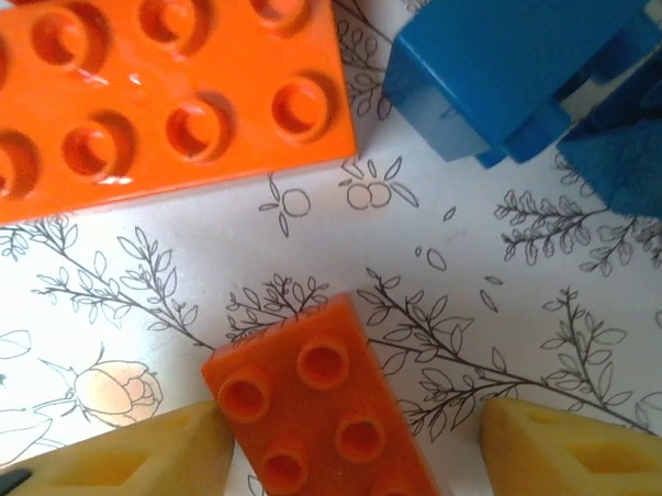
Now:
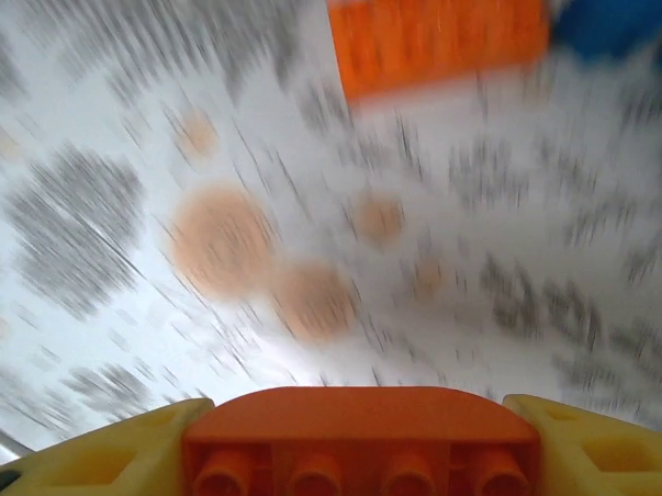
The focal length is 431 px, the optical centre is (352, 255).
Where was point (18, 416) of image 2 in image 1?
out of view
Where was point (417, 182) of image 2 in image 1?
[178, 341]
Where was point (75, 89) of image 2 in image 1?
out of view
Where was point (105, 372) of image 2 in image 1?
out of view
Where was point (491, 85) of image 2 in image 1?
[292, 184]
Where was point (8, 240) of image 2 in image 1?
out of view
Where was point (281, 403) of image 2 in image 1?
moved
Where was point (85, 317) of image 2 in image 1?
out of view
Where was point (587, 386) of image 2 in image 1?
out of view
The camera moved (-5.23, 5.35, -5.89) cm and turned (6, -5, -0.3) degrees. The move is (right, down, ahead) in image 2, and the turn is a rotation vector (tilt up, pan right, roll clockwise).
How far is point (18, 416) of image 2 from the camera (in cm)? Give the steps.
Match in image 1: out of view, so can't triangulate
Depth ≈ 17.1 cm
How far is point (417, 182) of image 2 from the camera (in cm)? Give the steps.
Match in image 1: (178, 341)
Lens distortion: small
Corrected for the turn = (178, 341) rotated by (-6, 5, 0.3) degrees = (216, 385)
Parallax in y = 385 - 182 = 203 px
Pixels from centre = 385 - 255 = 130 px
Depth = (focal length · move down - pixels from centre · move ahead) / parallax = (431 · 5.35 - 130 · (-5.89)) / 203 = (2305.85 - (-765.7)) / 203 = 3071.55 / 203 = 15.1 cm
